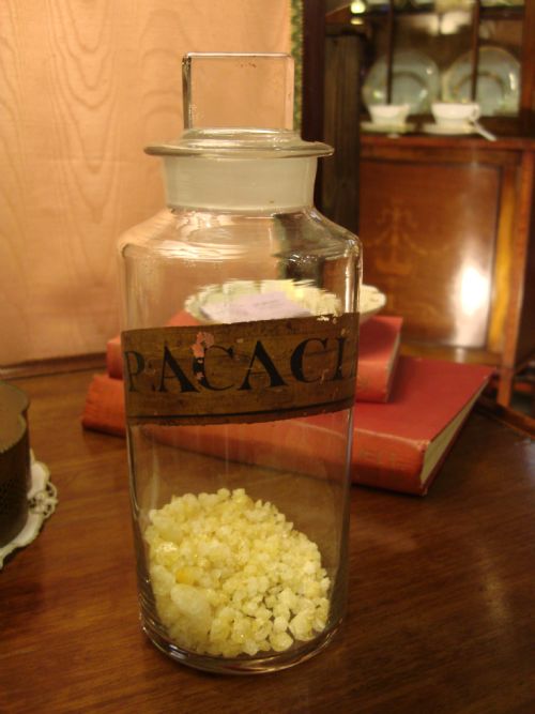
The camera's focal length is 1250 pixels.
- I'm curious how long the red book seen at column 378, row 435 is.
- ~0.24 m
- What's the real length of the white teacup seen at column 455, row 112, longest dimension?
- ~0.08 m
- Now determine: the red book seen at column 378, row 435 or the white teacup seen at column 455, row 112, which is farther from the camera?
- the white teacup
